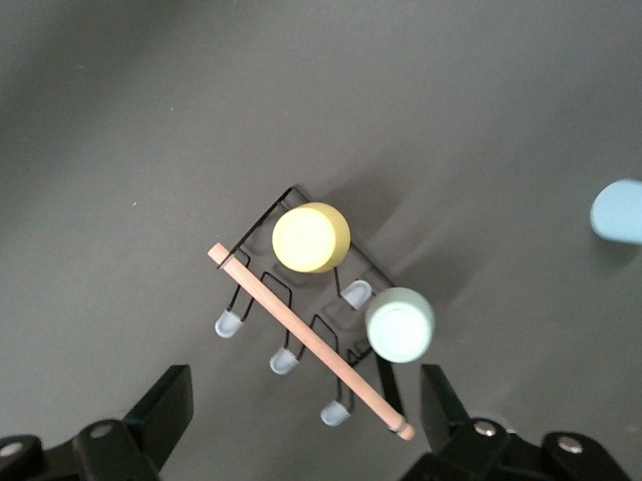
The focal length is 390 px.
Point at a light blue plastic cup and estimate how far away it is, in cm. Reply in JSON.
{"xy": [616, 210], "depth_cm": 44.7}
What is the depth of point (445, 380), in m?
0.136
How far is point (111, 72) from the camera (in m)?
0.450
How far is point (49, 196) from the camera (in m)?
0.478
